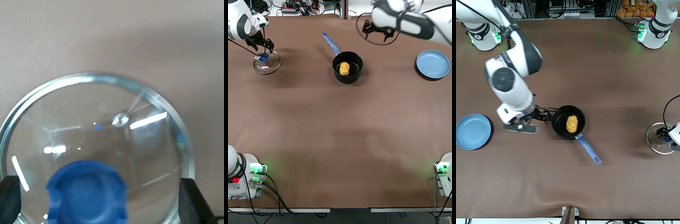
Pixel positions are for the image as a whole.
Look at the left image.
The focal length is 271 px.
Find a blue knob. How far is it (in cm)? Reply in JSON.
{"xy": [88, 200], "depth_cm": 18.1}
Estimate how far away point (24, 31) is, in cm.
22.3
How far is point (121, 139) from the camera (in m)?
0.232
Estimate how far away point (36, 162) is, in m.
0.235
